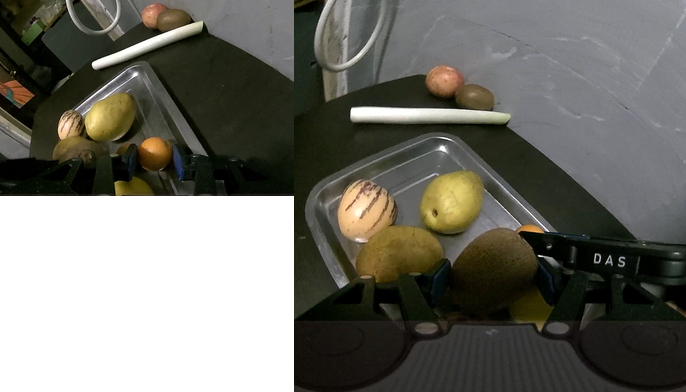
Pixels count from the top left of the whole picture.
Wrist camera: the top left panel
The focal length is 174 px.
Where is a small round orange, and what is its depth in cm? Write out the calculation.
Pixel: (155, 153)
Opposite edges: (154, 137), (156, 171)
Apparent size = √((156 - 154)² + (171 - 137)²) = 34 px
Actual size ≈ 2.9 cm
Depth = focal length × actual size / apparent size = 174 × 2.9 / 34 = 14.8 cm
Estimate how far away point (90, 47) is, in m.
1.00
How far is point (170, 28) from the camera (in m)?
0.29
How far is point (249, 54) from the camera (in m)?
0.20
